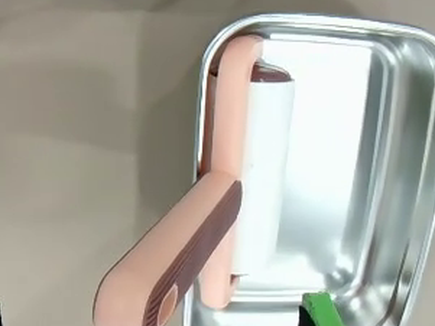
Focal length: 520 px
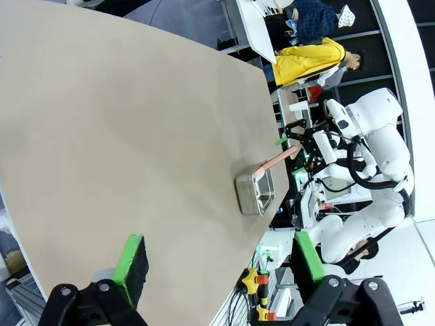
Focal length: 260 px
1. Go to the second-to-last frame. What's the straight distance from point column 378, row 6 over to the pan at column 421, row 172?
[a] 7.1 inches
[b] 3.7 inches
b
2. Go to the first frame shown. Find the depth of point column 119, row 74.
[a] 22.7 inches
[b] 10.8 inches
b
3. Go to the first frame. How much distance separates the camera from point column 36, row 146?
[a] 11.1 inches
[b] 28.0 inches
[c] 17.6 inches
a
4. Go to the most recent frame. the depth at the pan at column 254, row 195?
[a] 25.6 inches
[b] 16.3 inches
a
